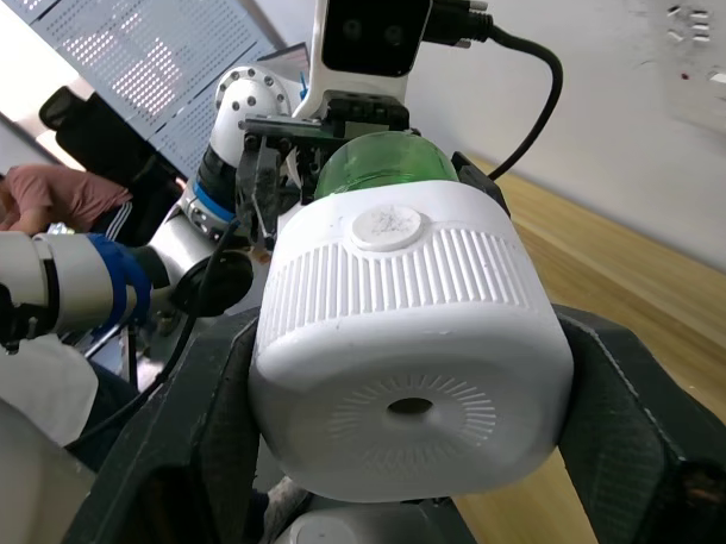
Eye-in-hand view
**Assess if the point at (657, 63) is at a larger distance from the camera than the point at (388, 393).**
yep

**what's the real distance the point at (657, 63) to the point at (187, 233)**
approx 35.2cm

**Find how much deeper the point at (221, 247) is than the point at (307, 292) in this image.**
Something like 24.4cm.

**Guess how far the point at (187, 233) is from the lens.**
35.0cm, roughly.

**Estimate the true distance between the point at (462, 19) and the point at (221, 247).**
About 20.6cm, straight-line.

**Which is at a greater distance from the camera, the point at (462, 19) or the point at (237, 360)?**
The point at (462, 19) sits farther back.

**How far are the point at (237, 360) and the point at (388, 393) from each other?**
~2.5cm

